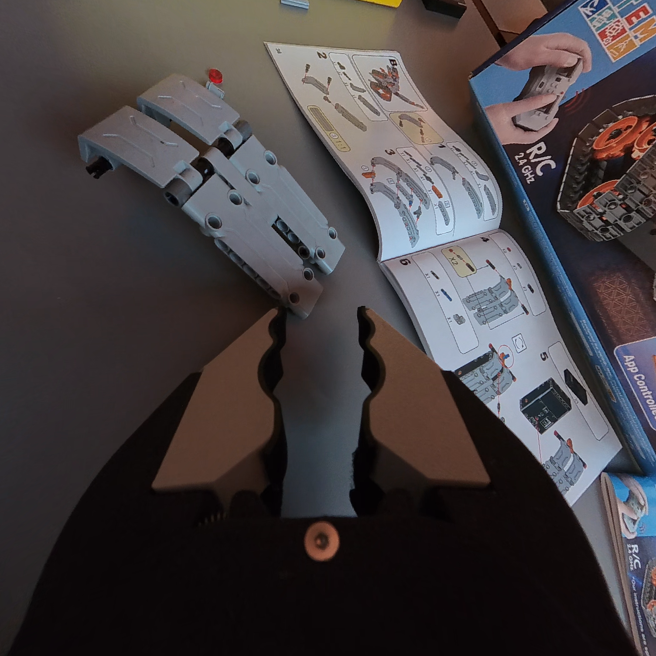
**20 centimeters — is the spot at (257, 435) closer than that to the camera? (yes/no)**
Yes.

**What's farther from the viewpoint: the spot at (563, 169) or the spot at (196, 443)?**
The spot at (563, 169).

**depth of the spot at (210, 208)
Give it in centimeters.**
Around 12.2 centimeters.

**Estimate depth: the spot at (509, 129). Give it in centimeters.**
Around 21.5 centimeters.

**At what distance from the camera does the spot at (27, 509) appear in centimeters?**
Around 10.0 centimeters.

